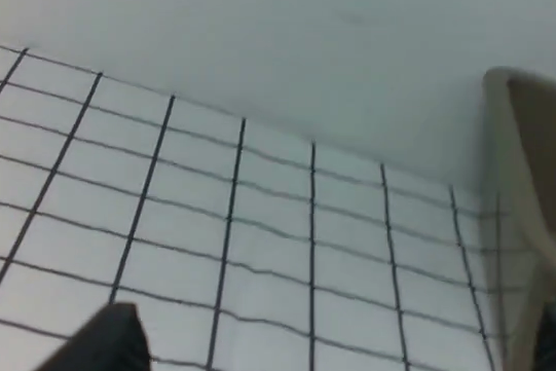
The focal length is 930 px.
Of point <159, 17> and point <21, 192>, point <21, 192> is lower.
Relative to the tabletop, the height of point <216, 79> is 1.7 centimetres.
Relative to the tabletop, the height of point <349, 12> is 9.0 centimetres.
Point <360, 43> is 7.3 centimetres above the tabletop.
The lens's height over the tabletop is 27.7 centimetres.
